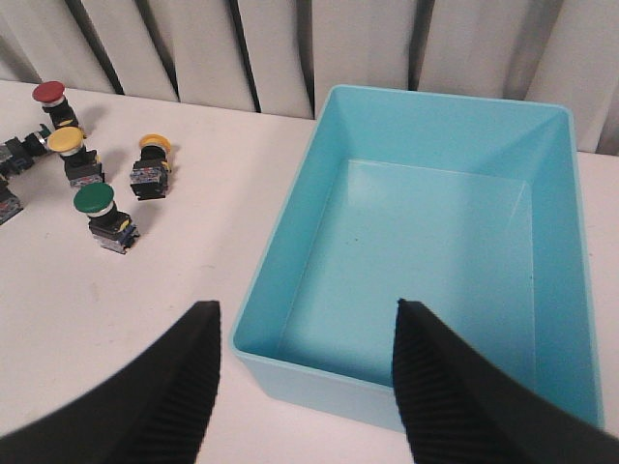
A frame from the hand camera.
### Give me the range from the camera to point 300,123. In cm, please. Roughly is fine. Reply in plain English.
Close to 65 cm.

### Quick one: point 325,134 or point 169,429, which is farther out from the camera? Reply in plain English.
Point 325,134, by depth.

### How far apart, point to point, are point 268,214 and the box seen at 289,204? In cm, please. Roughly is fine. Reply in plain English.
Best guess: 14 cm.

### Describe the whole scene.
A large, empty light blue bin sits on a pale table in front of a grey curtain. To the left are several small black parts, some with round red, yellow, green or orange tops. Two dark gripper fingers reach in from the bottom of the view.

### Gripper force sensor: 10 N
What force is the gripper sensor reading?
10 N

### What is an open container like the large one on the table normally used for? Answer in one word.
Storage

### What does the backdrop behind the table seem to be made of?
It seems to be made of grey fabric, hanging in folds.

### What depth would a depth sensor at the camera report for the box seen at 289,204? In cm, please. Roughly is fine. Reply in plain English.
41 cm from the camera.

